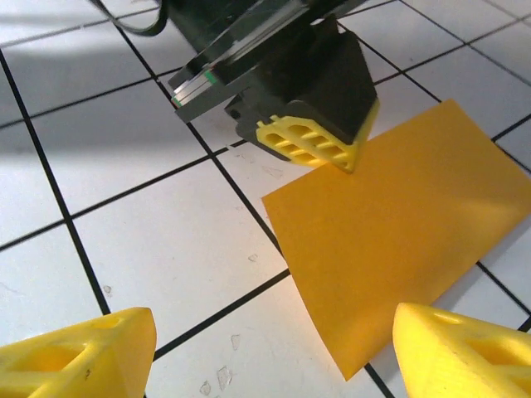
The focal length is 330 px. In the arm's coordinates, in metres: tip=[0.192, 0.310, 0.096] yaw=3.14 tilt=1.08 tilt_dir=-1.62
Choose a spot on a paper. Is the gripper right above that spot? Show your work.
Paper: pixel (406, 241)
Spot straight below the gripper: (257, 370)
Error right in the image ~ 0.088 m
Error up in the image ~ 0.066 m
Image right, in the arm's axes = (cos(yaw), sin(yaw)) = (cos(3.14), sin(3.14)) = (-1.000, 0.002)
Image up, in the arm's axes = (-sin(yaw), cos(yaw)) = (-0.002, -1.000)
Move = error right * image right + error up * image up = 0.088 * (-1.000, 0.002) + 0.066 * (-0.002, -1.000) = (-0.088, -0.066) m
Target = tip + move = (0.192, 0.310) + (-0.088, -0.066) = (0.104, 0.244) m
Length of the move = sqrt((-0.088)**2 + (-0.066)**2) = 0.110 m
Lined up (within 0.02 m)? 0.110 >= 0.02, so no
